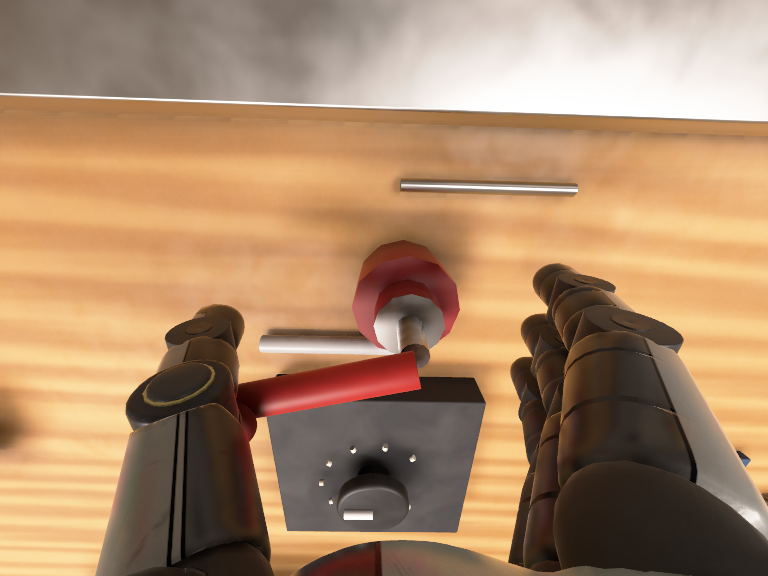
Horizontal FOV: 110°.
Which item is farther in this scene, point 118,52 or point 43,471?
point 43,471

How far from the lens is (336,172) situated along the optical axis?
0.664 feet

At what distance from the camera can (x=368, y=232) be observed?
21.9cm

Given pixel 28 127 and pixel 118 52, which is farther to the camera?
pixel 28 127

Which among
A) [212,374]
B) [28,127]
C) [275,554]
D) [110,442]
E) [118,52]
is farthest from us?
[275,554]

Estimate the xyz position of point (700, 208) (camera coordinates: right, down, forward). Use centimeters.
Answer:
(25.0, -6.3, 21.4)

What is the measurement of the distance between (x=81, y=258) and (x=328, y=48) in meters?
0.259

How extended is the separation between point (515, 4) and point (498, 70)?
0.027 meters

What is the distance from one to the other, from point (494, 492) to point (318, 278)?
0.352 metres

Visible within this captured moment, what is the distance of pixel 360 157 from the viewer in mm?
199

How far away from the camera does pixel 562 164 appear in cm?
20.1

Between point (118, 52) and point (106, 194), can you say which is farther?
point (106, 194)

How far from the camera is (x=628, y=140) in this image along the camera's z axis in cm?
19.6

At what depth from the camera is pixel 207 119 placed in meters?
0.189

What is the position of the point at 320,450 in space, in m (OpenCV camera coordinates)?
(-0.062, 0.159, 0.264)

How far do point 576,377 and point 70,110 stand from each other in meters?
0.314

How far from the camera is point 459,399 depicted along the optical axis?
24.6cm

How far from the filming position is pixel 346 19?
0.454 feet

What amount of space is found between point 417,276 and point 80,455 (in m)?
0.446

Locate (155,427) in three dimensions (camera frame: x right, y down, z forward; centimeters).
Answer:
(-6.3, 3.8, 7.5)

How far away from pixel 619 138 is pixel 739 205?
0.393ft

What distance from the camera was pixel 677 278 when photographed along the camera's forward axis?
23.6 cm

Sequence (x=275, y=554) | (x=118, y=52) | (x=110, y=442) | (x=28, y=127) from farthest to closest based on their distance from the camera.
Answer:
(x=275, y=554) > (x=110, y=442) > (x=28, y=127) > (x=118, y=52)
